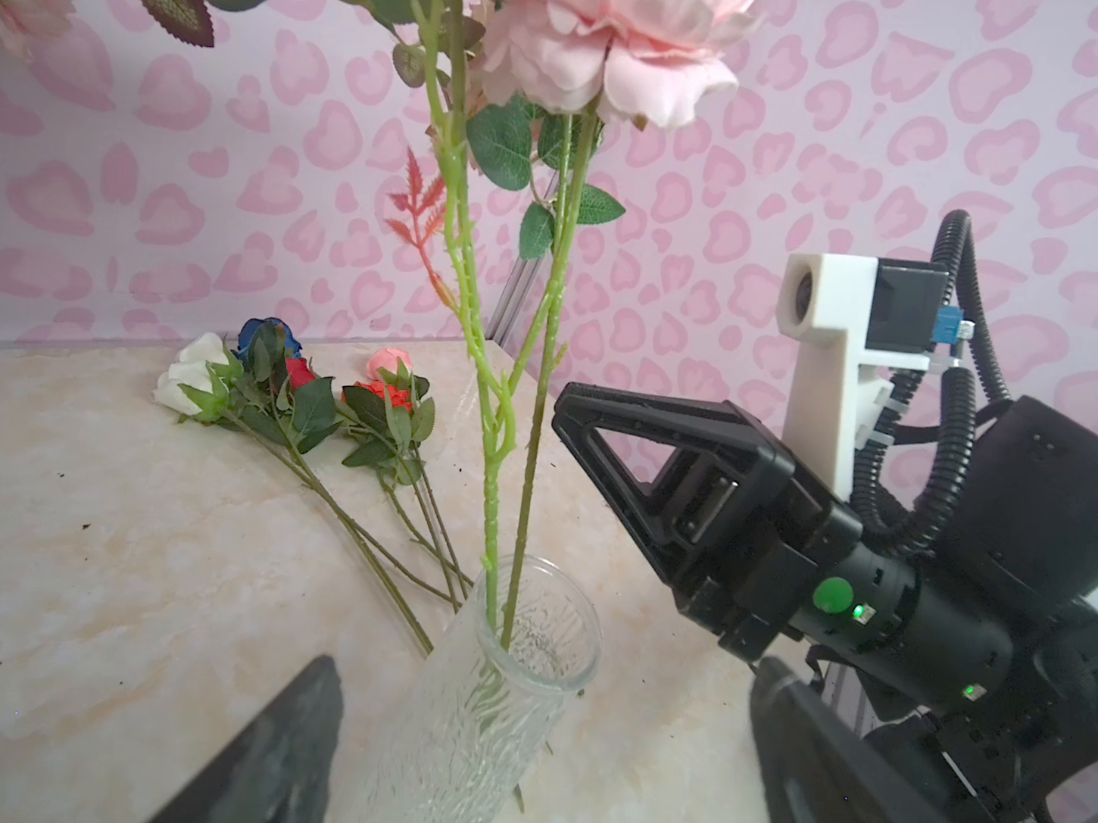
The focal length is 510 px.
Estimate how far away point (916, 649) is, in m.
0.201
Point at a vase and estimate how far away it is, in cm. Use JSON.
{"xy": [426, 790], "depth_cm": 24.9}
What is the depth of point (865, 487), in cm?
20.5
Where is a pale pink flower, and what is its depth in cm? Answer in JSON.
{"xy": [618, 18], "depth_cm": 11.9}
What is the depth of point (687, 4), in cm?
11.7
